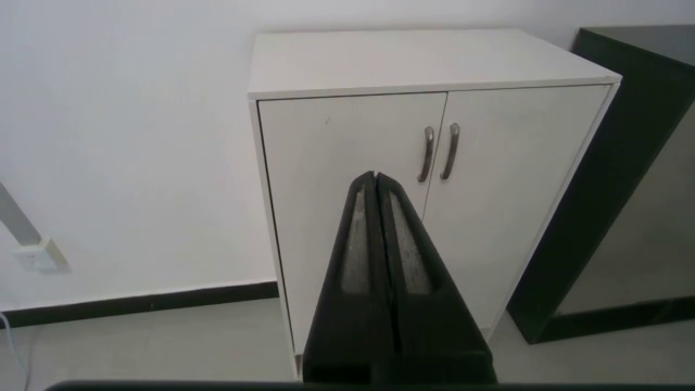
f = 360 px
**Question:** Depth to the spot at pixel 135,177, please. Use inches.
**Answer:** 30.2 in

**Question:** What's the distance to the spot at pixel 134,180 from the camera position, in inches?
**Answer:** 30.3 in

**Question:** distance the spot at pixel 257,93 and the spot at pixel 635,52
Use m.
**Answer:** 0.653 m

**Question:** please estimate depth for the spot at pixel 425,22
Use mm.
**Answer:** 679 mm

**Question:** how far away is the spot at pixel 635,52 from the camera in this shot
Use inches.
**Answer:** 24.1 in

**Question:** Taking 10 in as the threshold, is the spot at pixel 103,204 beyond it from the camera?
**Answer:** yes

